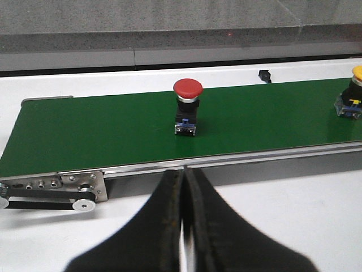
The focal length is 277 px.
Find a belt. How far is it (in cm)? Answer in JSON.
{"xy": [101, 130], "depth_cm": 39.8}
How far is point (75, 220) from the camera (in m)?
0.37
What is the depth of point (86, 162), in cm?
35.5
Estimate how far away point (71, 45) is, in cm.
57.4
